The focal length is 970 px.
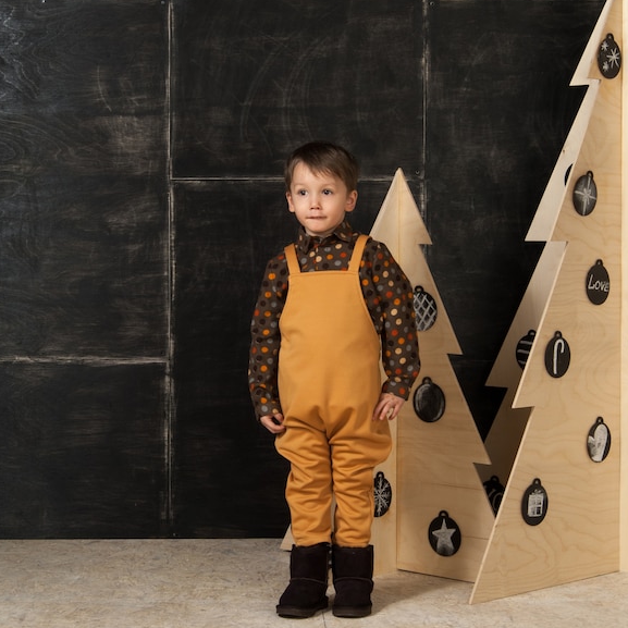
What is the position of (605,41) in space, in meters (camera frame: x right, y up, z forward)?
(0.77, 0.71, 2.53)

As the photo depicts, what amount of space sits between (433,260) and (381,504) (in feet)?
2.58

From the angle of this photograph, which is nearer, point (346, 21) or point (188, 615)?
point (188, 615)

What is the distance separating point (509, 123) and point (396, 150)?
0.36 meters

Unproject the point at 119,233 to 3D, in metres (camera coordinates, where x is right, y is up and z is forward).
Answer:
(-0.59, 0.25, 2.94)

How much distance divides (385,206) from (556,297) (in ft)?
1.67

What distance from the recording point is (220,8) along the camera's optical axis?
9.57ft

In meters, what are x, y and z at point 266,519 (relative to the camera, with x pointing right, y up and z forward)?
(-0.15, -0.63, 2.98)

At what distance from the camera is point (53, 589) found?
246 cm

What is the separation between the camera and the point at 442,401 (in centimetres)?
259

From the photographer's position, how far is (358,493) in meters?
2.33

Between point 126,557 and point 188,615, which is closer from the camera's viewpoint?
point 188,615

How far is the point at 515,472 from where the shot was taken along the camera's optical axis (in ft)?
7.90

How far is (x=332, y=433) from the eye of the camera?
2.32 meters

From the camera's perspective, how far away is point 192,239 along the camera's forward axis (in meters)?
2.94

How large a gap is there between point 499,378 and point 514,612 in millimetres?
736

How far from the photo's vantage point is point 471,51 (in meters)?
2.94

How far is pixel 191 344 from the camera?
295 cm

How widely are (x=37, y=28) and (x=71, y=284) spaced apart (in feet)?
2.56

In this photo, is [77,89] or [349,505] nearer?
[349,505]

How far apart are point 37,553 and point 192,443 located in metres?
0.55
